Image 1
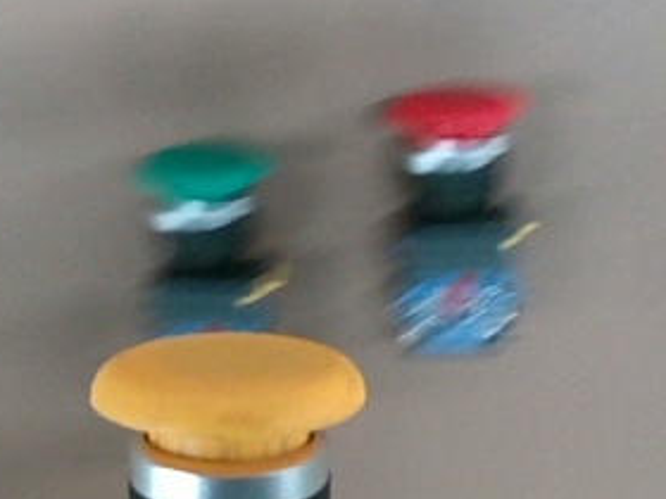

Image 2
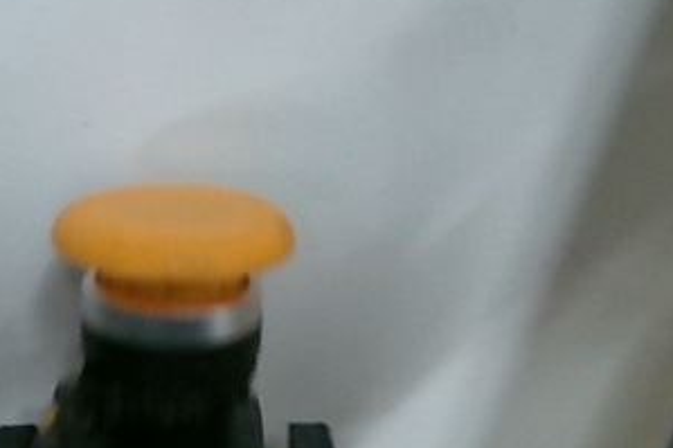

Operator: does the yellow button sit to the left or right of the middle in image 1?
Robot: left
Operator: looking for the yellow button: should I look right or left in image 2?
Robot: left
